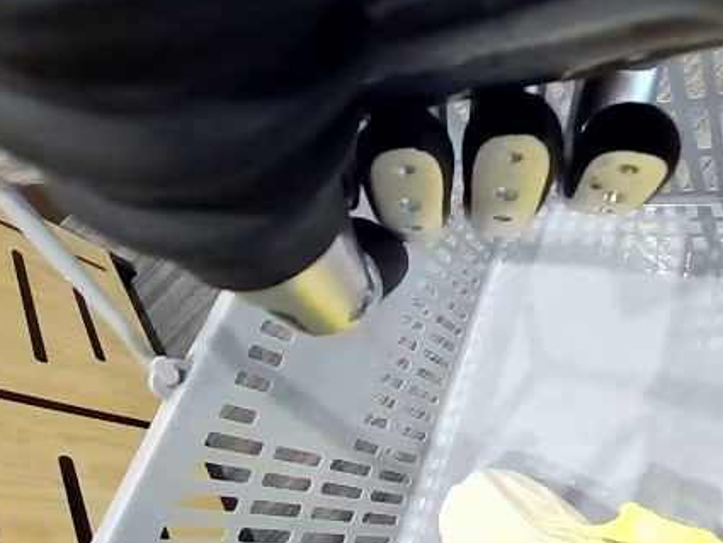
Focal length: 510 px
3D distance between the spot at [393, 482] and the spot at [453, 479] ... 4.2cm.
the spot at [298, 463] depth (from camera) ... 26.9cm.
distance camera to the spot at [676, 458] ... 26.9cm.
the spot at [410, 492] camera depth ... 34.1cm.
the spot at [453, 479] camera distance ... 34.0cm.
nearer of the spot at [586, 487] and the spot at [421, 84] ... The spot at [421, 84].
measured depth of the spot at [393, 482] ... 32.8cm.
